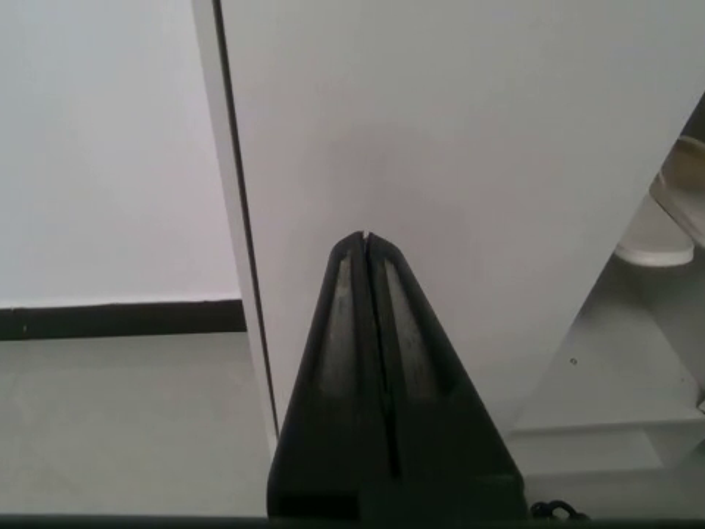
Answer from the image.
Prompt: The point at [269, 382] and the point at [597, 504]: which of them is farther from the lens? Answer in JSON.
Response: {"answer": "point at [597, 504]"}

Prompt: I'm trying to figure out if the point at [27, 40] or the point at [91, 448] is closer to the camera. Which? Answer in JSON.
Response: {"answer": "point at [27, 40]"}

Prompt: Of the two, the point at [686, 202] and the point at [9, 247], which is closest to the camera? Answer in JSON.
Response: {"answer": "point at [686, 202]"}

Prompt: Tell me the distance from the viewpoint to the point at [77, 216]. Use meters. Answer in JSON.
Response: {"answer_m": 0.557}

